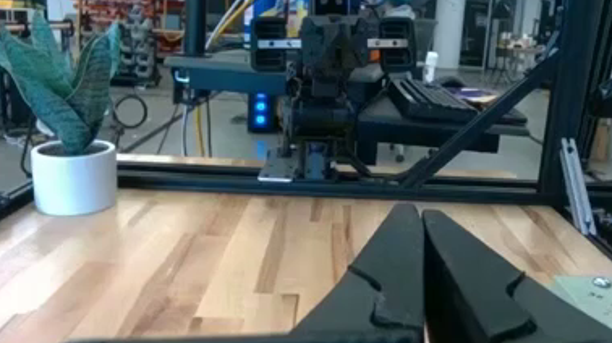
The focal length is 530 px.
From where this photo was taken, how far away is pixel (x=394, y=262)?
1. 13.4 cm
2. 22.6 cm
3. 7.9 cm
3. 7.9 cm
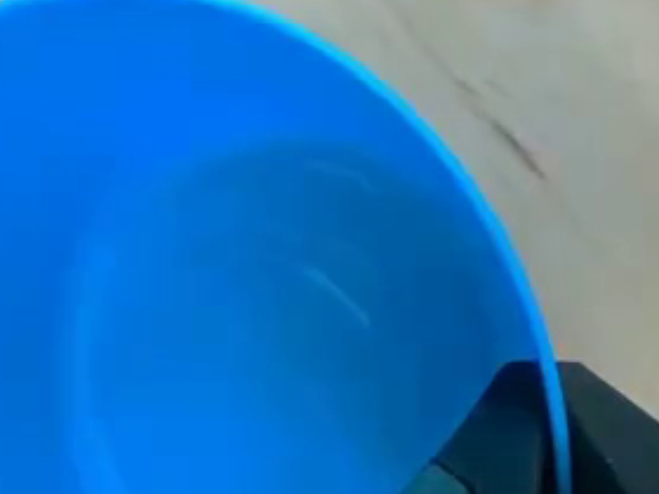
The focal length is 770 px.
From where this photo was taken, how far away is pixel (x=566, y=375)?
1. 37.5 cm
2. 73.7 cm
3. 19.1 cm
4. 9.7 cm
4. 9.7 cm
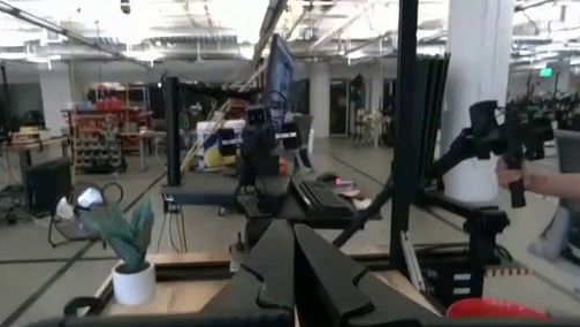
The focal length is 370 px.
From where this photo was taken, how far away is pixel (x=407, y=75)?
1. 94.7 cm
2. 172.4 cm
1. 94.7 cm
